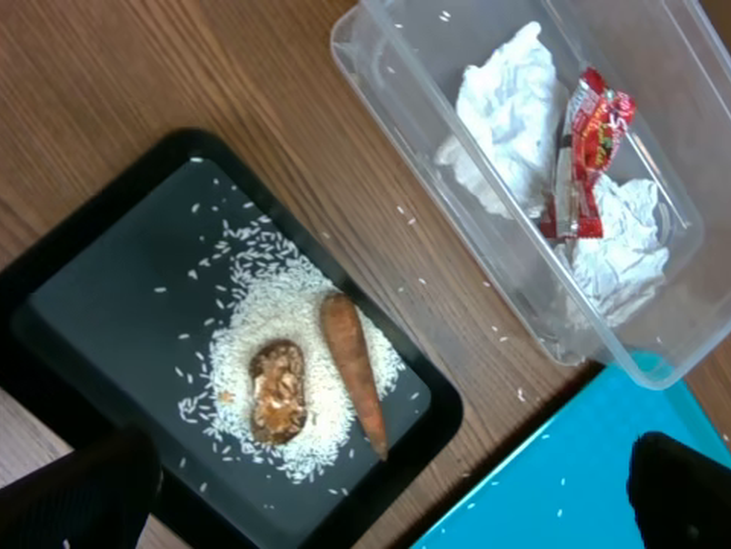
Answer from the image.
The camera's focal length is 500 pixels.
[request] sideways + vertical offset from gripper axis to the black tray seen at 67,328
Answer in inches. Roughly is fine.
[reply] Left: 8in, down: 4in.
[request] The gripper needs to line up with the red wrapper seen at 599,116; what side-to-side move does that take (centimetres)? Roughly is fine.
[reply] Right: 16cm.
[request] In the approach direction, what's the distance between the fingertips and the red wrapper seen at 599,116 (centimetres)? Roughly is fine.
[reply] 32cm.
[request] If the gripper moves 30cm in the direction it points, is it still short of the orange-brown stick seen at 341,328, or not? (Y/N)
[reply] N.
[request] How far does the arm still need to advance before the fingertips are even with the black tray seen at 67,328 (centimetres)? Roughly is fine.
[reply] 19cm.
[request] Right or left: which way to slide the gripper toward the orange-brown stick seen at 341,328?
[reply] Left.
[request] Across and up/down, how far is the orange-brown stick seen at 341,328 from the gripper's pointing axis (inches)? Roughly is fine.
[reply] Left: 1in, down: 4in.
